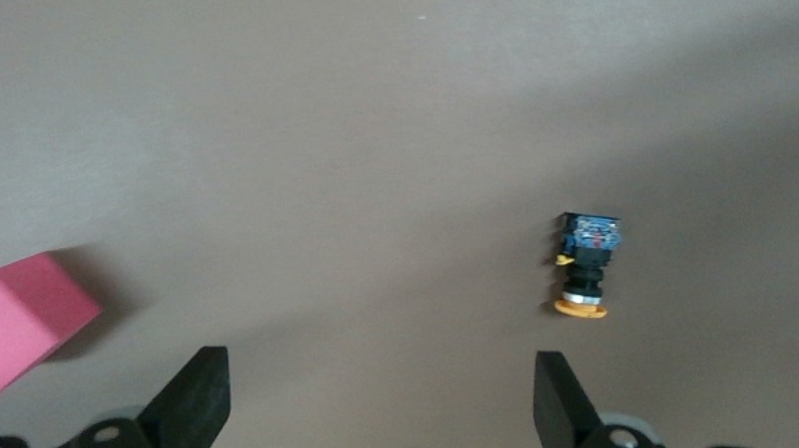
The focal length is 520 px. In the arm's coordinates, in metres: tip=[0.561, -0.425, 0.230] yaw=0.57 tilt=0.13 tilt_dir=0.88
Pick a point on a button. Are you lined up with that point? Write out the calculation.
Button: pixel (586, 263)
Spot straight below the gripper: (364, 251)
Error right in the picture ~ 0.165 m
Error up in the picture ~ -0.011 m
Picture right, in the arm's axes = (cos(yaw), sin(yaw)) = (cos(0.57), sin(0.57)) = (0.842, 0.540)
Picture up, in the arm's axes = (-sin(yaw), cos(yaw)) = (-0.540, 0.842)
Move = error right * picture right + error up * picture up = 0.165 * (0.842, 0.540) + (-0.011) * (-0.540, 0.842) = (0.145, 0.080) m
New position = tip + move = (0.561, -0.425) + (0.145, 0.080) = (0.706, -0.345) m
Length of the move = sqrt(0.145**2 + 0.080**2) = 0.166 m
Lined up (within 0.02 m)? 0.166 >= 0.02, so no
